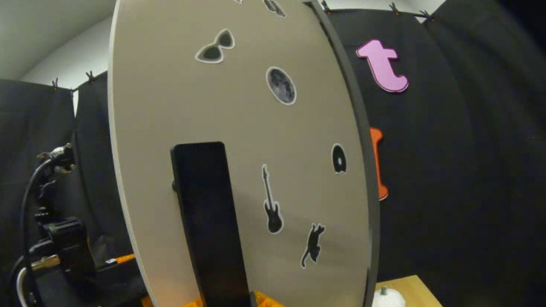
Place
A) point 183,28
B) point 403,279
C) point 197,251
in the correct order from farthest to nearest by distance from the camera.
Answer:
point 403,279 → point 183,28 → point 197,251

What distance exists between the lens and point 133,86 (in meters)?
0.116

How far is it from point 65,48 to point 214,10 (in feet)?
5.252

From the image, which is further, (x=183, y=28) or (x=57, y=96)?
(x=57, y=96)

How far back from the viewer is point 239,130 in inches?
6.75

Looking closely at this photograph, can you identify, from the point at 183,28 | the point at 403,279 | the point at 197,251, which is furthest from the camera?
the point at 403,279

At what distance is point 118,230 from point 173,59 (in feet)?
2.821

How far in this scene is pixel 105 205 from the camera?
71.2 centimetres

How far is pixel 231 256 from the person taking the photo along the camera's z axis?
0.388 feet

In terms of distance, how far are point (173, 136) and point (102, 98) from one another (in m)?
0.936

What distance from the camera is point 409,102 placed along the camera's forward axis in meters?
0.645

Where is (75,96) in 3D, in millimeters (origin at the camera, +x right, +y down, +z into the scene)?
(-842, -341, 755)

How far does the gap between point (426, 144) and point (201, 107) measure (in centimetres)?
71.7

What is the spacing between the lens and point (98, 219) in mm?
700

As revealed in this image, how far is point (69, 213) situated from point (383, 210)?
117.0 cm

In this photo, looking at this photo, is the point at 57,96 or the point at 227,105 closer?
the point at 227,105

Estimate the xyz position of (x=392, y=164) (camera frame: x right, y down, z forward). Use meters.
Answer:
(0.356, 0.022, 0.638)

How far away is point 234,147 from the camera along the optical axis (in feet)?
0.539

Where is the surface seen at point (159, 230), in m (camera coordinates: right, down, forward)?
(-0.061, 0.046, 0.111)

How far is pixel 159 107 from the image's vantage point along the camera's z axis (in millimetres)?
127

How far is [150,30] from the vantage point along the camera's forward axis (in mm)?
130

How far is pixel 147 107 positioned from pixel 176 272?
11.1 centimetres

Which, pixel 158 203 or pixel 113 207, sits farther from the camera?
pixel 113 207
